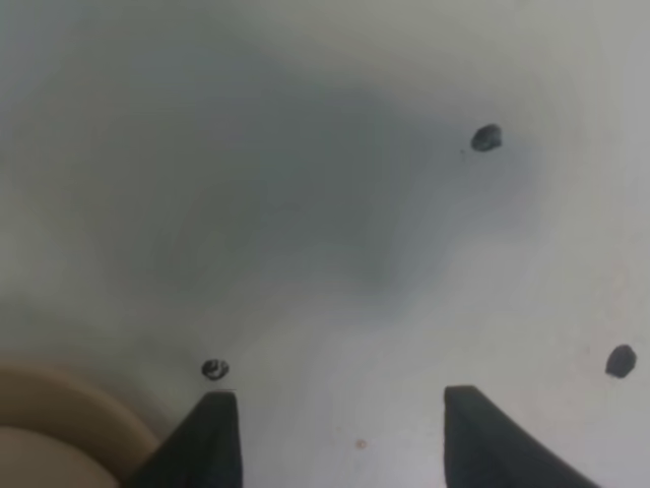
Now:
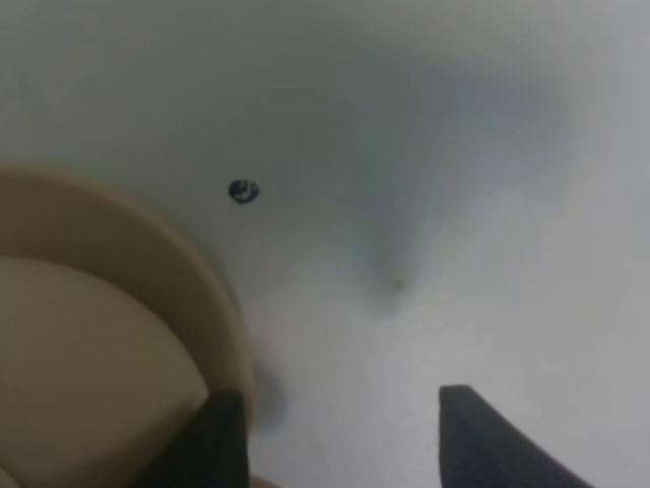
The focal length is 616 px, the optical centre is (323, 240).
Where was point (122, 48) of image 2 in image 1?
[106, 261]
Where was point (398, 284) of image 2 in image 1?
[358, 441]
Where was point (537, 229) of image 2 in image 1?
[475, 385]
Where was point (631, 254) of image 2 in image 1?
[561, 403]
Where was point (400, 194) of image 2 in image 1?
[351, 362]
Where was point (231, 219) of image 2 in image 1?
[205, 394]
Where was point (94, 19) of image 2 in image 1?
[83, 241]
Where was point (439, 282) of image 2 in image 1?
[394, 437]
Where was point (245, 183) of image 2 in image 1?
[216, 362]
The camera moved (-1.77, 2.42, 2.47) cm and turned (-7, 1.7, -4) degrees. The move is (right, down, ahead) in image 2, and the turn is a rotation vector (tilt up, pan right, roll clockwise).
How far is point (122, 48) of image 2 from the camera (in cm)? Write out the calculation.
Match in image 1: (106, 261)
Lens distortion: small
With the camera's turn undone = (106, 261) rotated by (7, -1.7, 4) degrees = (86, 169)
Parallax in y = 169 - 48 = 121 px
Pixels from centre = 169 - 240 = -71 px
Depth = (focal length * move down - pixels from centre * move ahead) / parallax = (616 * 2.42 - (-71) * 2.47) / 121 = (1490.72 - (-175.37)) / 121 = 1666.09 / 121 = 13.8 cm
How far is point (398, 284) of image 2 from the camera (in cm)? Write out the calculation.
Match in image 1: (358, 441)
Lens distortion: small
With the camera's turn undone = (358, 441) rotated by (7, -1.7, 4) degrees = (328, 362)
Parallax in y = 362 - 284 = 78 px
Pixels from centre = 362 - 240 = 122 px
Depth = (focal length * move down - pixels from centre * move ahead) / parallax = (616 * 2.42 - 122 * 2.47) / 78 = (1490.72 - 301.34) / 78 = 1189.38 / 78 = 15.2 cm
